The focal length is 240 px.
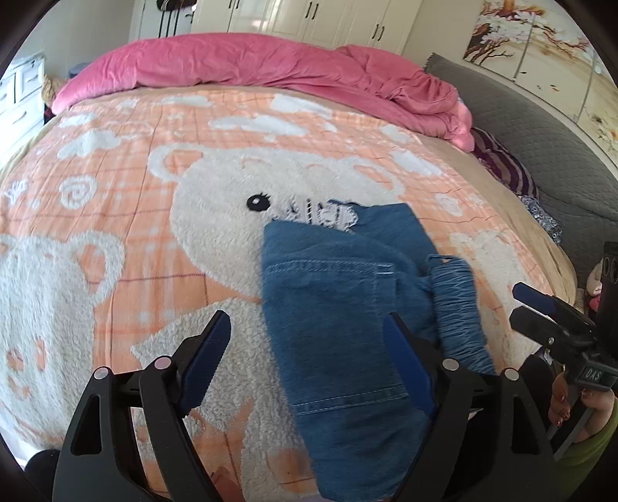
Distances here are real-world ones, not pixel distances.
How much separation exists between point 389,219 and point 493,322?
0.185 metres

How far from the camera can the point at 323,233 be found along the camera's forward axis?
178 millimetres

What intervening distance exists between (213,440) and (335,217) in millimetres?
193

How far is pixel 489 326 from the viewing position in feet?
0.679

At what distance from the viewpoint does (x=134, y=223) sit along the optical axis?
18.0 centimetres

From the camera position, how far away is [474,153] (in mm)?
951

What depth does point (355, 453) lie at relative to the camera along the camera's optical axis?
0.088 m

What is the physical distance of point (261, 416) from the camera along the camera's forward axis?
120 millimetres

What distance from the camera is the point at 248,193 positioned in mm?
250

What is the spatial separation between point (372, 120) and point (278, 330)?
615 mm

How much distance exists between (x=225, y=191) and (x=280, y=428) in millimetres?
227

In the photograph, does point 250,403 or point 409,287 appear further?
point 409,287

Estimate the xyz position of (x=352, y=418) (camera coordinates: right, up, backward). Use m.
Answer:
(0.024, -0.086, -0.101)

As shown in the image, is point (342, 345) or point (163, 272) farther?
point (163, 272)

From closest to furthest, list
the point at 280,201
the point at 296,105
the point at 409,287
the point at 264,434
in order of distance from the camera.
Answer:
the point at 264,434
the point at 409,287
the point at 280,201
the point at 296,105

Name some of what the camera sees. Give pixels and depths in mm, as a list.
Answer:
- bed (127, 216): 182 mm
- peach blanket (115, 248): 157 mm
- blue pants (337, 304): 149 mm

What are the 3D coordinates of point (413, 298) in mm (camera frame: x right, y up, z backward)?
(75, -31, -153)

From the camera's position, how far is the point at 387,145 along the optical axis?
19.22 inches
